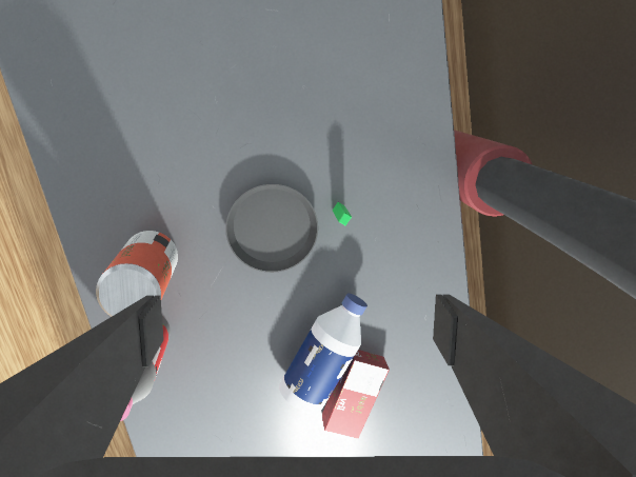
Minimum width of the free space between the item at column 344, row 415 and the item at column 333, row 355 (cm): 0.7 centimeters
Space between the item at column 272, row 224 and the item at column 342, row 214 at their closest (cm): 2.1 centimeters
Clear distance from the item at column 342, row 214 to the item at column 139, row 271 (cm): 20.2 centimeters
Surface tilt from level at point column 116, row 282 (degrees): 0 deg
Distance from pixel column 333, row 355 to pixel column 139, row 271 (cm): 26.0 centimeters
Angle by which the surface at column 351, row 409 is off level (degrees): 0 deg
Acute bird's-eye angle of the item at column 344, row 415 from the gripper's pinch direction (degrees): 70 deg
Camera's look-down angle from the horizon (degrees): 70 deg
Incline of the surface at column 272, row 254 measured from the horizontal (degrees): 0 deg
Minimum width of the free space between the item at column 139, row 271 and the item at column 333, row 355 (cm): 19.0 centimeters
